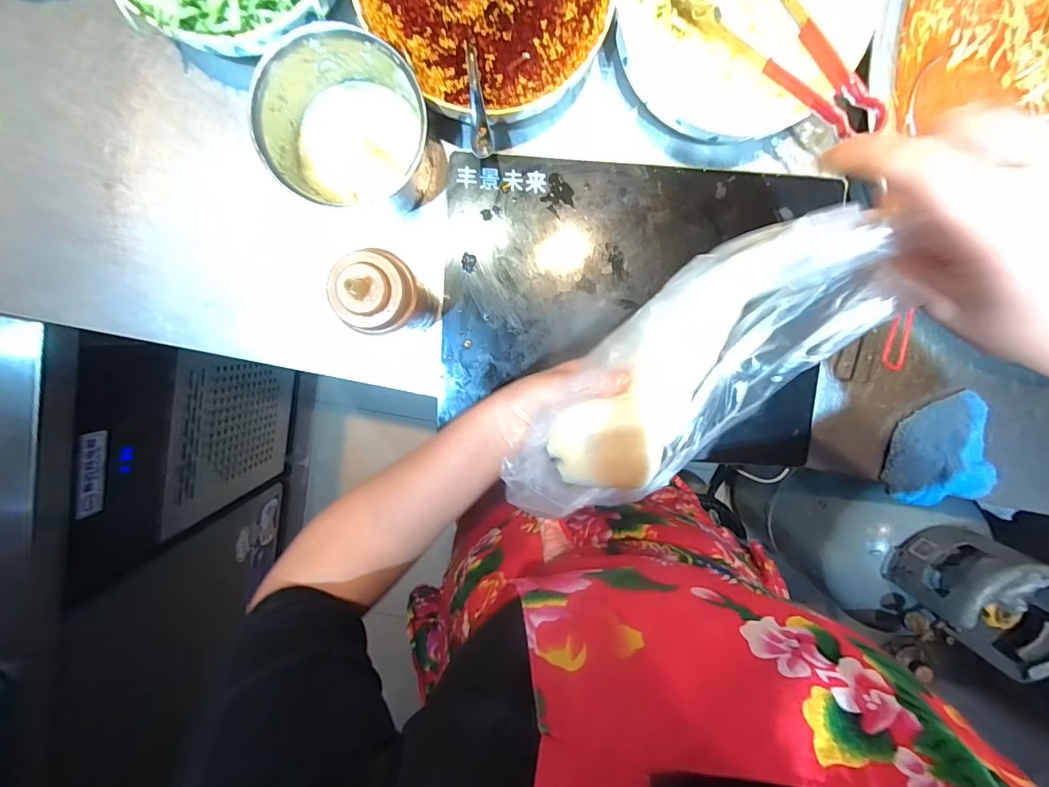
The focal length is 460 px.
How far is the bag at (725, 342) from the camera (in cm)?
29.3
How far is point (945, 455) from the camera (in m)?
0.496
